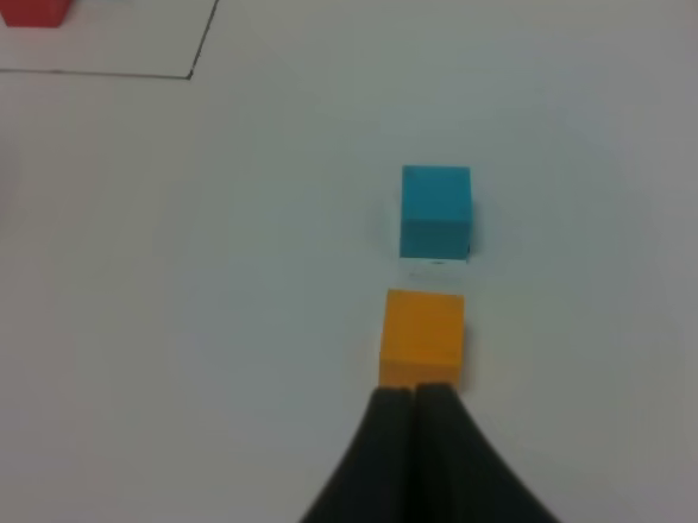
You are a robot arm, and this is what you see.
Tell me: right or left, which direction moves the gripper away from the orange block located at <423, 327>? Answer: Left
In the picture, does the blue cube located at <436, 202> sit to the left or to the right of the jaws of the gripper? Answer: Right
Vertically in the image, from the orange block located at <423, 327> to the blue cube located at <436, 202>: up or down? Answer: Up
